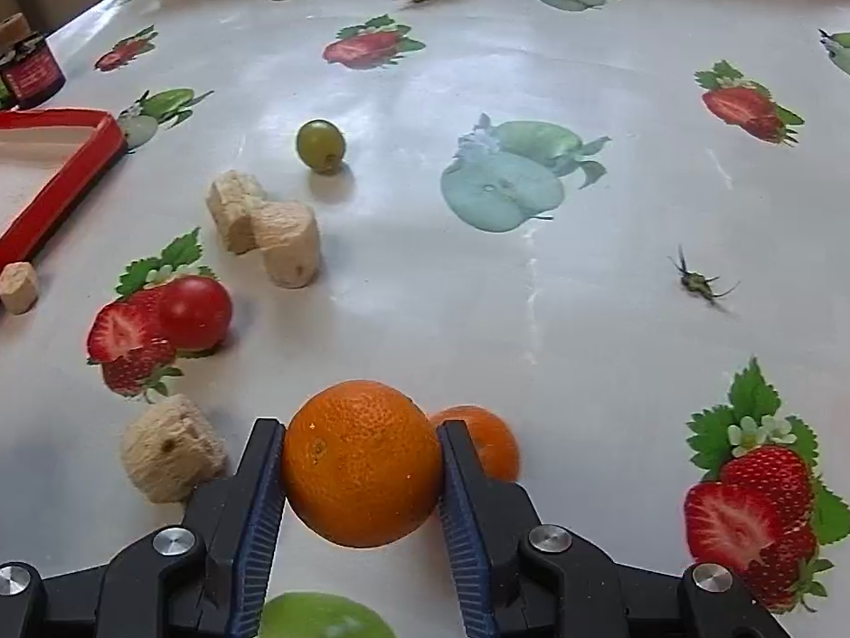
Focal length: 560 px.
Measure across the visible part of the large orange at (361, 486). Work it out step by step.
Real size ≈ 3.4 cm
Opposite edges: (361, 380), (361, 547)
Size in pixels = 547 - 380 = 167 px
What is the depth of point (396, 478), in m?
0.100
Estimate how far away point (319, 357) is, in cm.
21.9
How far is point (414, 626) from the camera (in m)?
0.149
